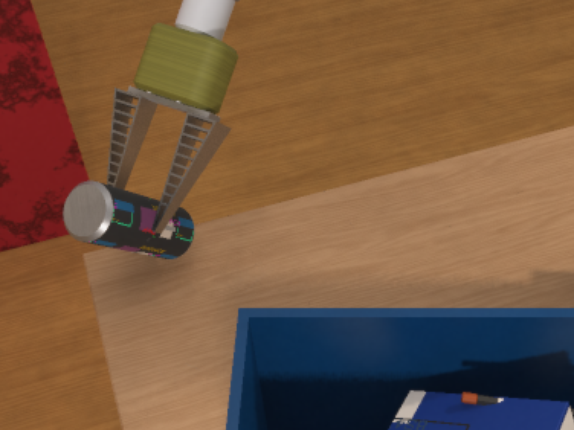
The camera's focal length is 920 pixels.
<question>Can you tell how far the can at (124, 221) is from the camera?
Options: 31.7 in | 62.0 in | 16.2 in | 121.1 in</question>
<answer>31.7 in</answer>
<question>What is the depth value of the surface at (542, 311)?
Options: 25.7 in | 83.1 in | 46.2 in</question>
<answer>25.7 in</answer>
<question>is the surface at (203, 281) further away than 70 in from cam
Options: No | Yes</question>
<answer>No</answer>
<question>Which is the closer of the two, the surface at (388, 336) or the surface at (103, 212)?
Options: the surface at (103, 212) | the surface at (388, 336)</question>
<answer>the surface at (388, 336)</answer>
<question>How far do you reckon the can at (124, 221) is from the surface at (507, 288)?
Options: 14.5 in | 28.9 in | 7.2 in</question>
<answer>14.5 in</answer>
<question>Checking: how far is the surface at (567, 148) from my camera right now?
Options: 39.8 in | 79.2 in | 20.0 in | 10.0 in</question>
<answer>39.8 in</answer>
